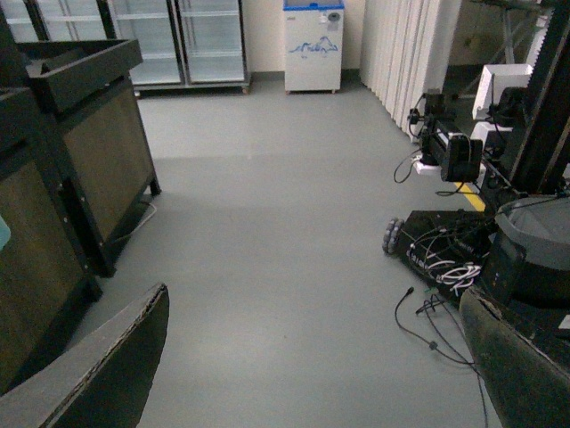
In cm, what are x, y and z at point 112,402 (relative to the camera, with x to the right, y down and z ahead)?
(-3.6, 3.9, 7.4)

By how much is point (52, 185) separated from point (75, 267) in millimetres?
272

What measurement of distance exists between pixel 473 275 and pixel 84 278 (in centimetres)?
125.3

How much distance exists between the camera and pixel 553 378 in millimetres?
69

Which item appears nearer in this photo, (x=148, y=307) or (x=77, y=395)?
(x=77, y=395)

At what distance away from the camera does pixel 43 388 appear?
63 millimetres

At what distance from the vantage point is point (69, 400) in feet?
0.200

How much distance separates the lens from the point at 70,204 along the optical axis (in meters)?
1.131

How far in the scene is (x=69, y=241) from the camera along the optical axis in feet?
3.615

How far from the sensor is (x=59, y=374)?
0.066 m

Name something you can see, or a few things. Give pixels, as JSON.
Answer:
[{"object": "white chest freezer", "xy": [312, 45]}, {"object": "dark cabinet", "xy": [79, 152]}]

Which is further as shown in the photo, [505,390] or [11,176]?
[11,176]

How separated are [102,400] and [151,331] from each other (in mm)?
20

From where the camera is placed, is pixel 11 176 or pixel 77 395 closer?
pixel 77 395

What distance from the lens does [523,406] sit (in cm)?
7.8

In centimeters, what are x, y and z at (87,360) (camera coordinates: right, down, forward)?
(-3.9, 2.8, 6.9)

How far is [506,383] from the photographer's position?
82 millimetres
